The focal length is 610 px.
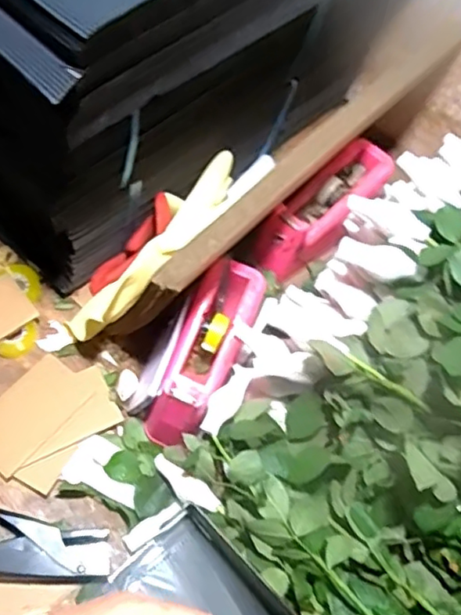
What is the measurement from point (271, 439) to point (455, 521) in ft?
0.598

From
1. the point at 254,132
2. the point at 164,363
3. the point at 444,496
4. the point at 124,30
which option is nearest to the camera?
the point at 124,30

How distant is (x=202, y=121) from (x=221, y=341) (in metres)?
0.247

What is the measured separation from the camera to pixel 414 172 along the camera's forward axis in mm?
713

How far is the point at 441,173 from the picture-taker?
0.714 meters

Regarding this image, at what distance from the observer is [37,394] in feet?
2.245

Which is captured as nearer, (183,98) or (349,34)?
(183,98)

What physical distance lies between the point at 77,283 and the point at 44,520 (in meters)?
0.289

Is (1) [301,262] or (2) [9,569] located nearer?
(2) [9,569]

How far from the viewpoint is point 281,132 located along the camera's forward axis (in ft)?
2.900

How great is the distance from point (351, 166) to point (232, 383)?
329mm

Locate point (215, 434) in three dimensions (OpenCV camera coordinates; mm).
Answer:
(-19, 132, 632)

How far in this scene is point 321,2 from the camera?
2.246 feet

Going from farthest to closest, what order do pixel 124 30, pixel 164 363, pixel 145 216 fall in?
pixel 145 216 → pixel 164 363 → pixel 124 30

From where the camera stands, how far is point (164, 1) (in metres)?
0.461

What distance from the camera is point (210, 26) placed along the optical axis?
1.779ft

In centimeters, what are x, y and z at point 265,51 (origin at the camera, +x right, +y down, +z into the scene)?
(3.1, -26.4, 66.0)

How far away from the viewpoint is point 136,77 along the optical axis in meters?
0.511

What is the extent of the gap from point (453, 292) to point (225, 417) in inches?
9.88

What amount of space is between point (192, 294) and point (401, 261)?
0.222 metres

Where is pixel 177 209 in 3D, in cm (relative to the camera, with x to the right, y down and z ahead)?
(-6.9, -11.9, 75.3)

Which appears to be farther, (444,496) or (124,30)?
(444,496)

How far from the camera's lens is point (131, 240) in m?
0.746
